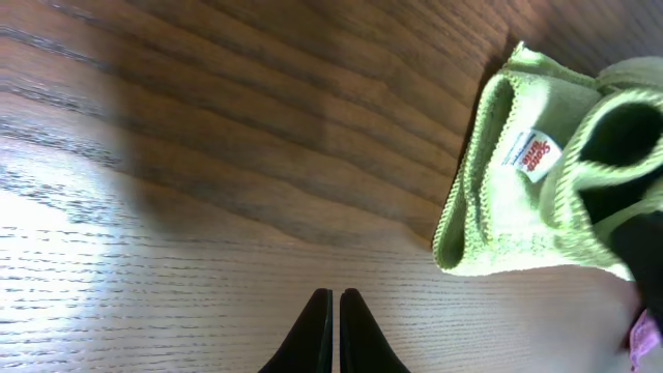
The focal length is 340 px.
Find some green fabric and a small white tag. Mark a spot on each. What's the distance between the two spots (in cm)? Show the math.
Green fabric: at (514, 227), depth ≈ 16.6 cm
Small white tag: at (535, 153), depth ≈ 15.0 cm
Gap across the image ≈ 3.5 cm
Depth gap = 16.6 - 15.0 = 1.6 cm
Total distance = sqrt(gap across the image^2 + depth gap^2) = sqrt(3.5^2 + 1.6^2) = 3.8 cm
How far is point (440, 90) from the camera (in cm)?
14.3
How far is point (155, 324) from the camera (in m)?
0.122
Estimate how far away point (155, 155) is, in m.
0.103
